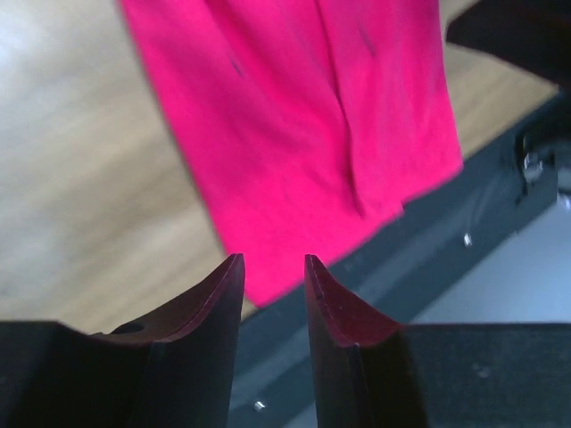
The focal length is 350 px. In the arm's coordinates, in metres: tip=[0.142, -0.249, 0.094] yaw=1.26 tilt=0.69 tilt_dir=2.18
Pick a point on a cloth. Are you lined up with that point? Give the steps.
Cloth: at (308, 111)
Going straight down, the gripper lands at: (220, 210)
Offset right in the image ≈ 0.059 m
Offset up in the image ≈ 0.057 m
Image right, in the arm's axes = (cos(yaw), sin(yaw)) = (cos(1.26), sin(1.26)) = (0.306, 0.952)
Image up, in the arm's axes = (-sin(yaw), cos(yaw)) = (-0.952, 0.306)
Move = offset right × image right + offset up × image up = 0.059 × (0.306, 0.952) + 0.057 × (-0.952, 0.306) = (-0.036, 0.074) m
New position = tip + move = (0.142, -0.249) + (-0.036, 0.074) = (0.106, -0.175) m
Length of the move = √((-0.036)² + 0.074²) = 0.082 m
Lined up (within 0.02 m)? 0.082 ≥ 0.02, so no
